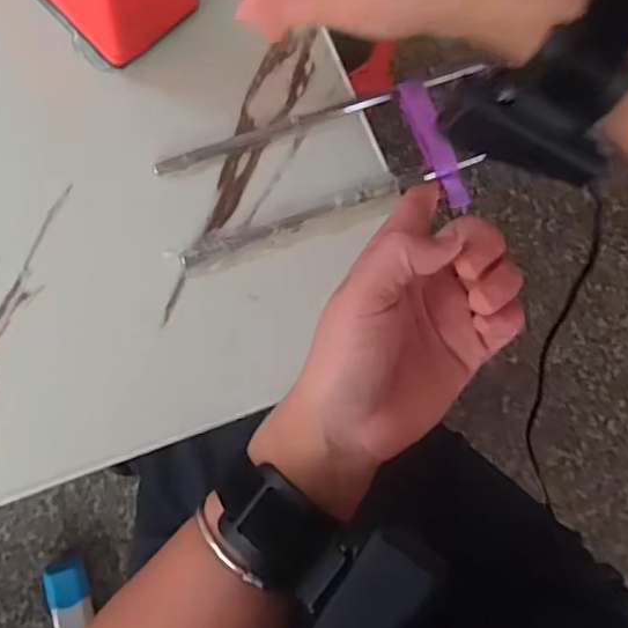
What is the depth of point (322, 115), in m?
0.337
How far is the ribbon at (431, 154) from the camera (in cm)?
33.3
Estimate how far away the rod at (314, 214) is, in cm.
32.6
